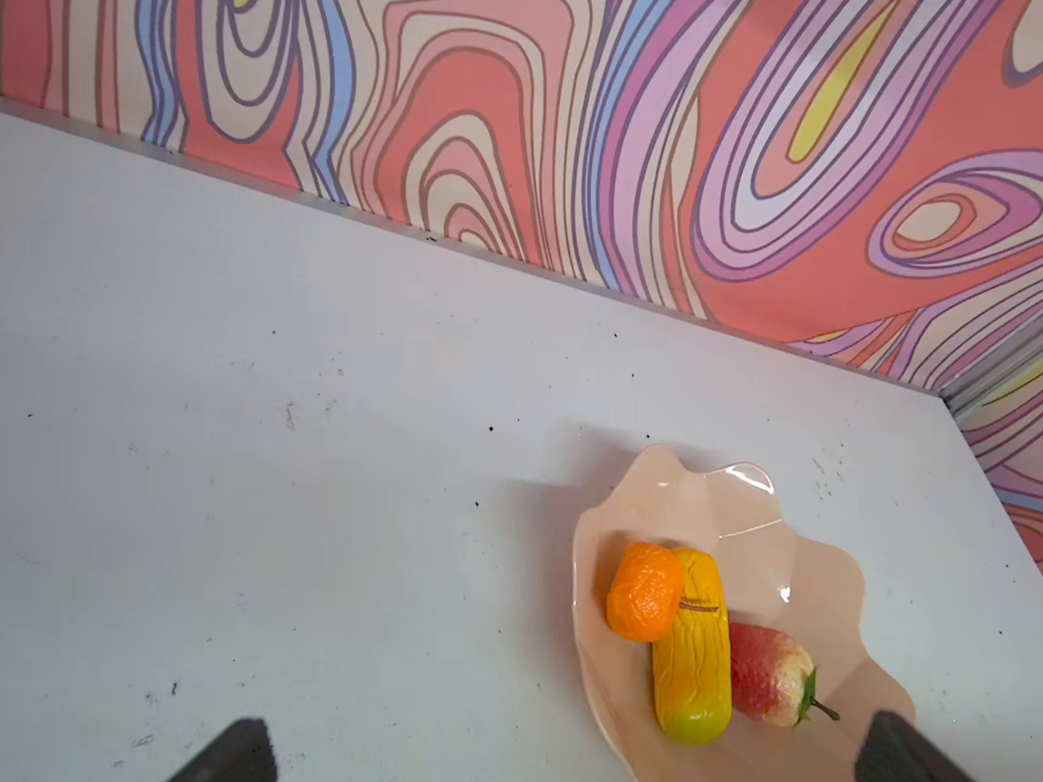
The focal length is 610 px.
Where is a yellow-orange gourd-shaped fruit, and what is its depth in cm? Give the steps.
Location: (693, 655)
Endpoints: (651, 647), (728, 646)
Apparent size = √((728 - 651)² + (647 - 646)²) = 77 px
Physical size ≈ 4.8 cm
Depth = focal length · physical size / apparent size = 610 · 4.8 / 77 = 38.0 cm
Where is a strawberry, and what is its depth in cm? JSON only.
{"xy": [772, 662], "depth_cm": 39.3}
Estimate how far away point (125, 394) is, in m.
0.368
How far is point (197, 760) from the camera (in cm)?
8.1
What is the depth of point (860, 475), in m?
0.644
